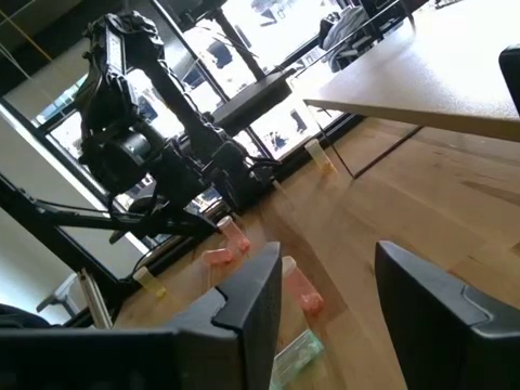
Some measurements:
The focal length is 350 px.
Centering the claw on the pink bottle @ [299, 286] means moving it 1 cm left and 19 cm down.
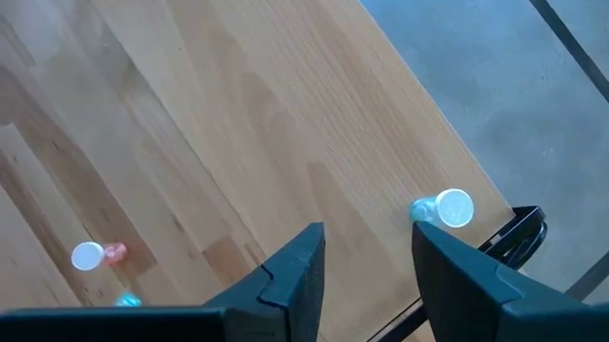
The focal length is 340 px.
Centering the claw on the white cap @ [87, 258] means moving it 25 cm left and 13 cm down.
